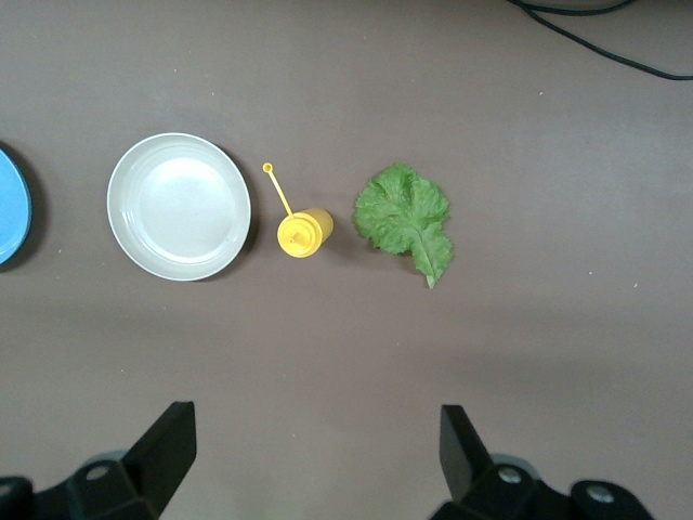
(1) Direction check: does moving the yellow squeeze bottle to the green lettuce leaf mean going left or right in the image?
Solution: right
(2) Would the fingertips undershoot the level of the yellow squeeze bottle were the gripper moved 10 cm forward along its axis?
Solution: Yes.
